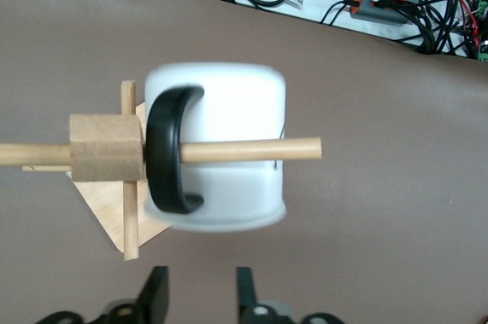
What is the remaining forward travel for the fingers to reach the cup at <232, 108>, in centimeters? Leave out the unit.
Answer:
2.6
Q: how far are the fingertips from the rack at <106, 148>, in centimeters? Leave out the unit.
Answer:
8.7
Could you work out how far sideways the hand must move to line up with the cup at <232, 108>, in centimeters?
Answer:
1.6 to the right
